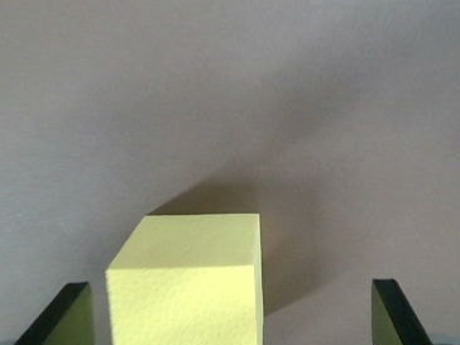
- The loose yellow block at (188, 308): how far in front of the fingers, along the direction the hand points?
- 31 mm
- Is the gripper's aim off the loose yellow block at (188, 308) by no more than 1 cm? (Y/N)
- N
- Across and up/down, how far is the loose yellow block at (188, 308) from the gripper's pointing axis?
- left by 20 mm, down by 23 mm
